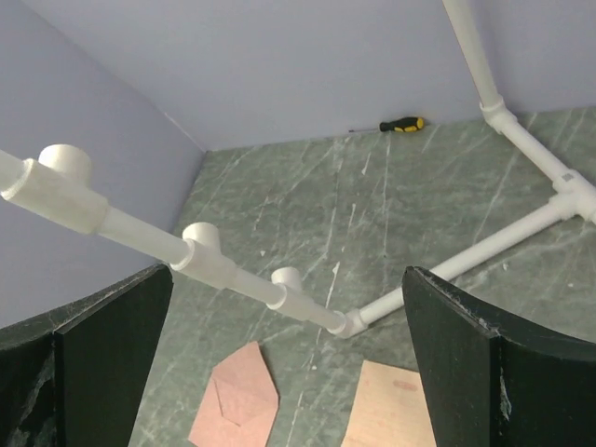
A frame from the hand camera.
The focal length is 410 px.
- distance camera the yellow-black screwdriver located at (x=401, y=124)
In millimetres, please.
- I'd say 724mm.
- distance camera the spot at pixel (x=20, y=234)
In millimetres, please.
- I'd say 784mm.
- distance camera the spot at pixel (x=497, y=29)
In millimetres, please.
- I'd say 513mm.
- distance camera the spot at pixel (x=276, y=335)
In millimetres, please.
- I'd say 698mm.
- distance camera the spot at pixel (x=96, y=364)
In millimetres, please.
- I'd say 96mm.
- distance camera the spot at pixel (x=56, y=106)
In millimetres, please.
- I'd say 828mm.
